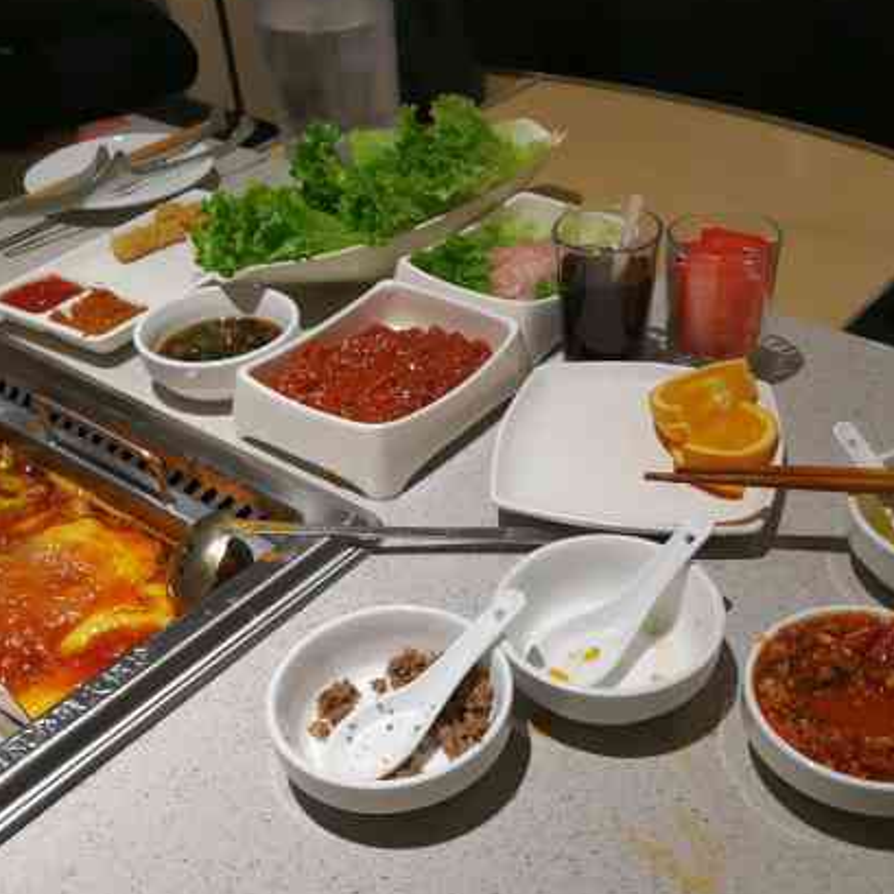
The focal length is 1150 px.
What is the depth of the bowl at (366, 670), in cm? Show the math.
Edges: (265, 710), (513, 710)
Actual size parallel to the image plane ≈ 12.7 cm
Size in pixels = 513 - 265 = 248 px
Distance = focal length × actual size / size in pixels = 1150 × 12.7 / 248 = 58.9 cm
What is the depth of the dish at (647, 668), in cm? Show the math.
Edges: (503, 643), (725, 643)
Actual size parallel to the image plane ≈ 12.1 cm
Size in pixels = 725 - 503 = 222 px
Distance = focal length × actual size / size in pixels = 1150 × 12.1 / 222 = 62.7 cm
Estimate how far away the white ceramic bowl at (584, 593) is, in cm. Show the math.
Edges: (503, 643), (725, 643)
Actual size parallel to the image plane ≈ 12.1 cm
Size in pixels = 725 - 503 = 222 px
Distance = focal length × actual size / size in pixels = 1150 × 12.1 / 222 = 62.7 cm
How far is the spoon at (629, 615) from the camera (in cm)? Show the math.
Edges: (531, 666), (712, 527)
Actual size parallel to the image plane ≈ 12.5 cm
Size in pixels = √((712 - 531)² + (666 - 527)²) = 228 px
Distance = focal length × actual size / size in pixels = 1150 × 12.5 / 228 = 63.0 cm
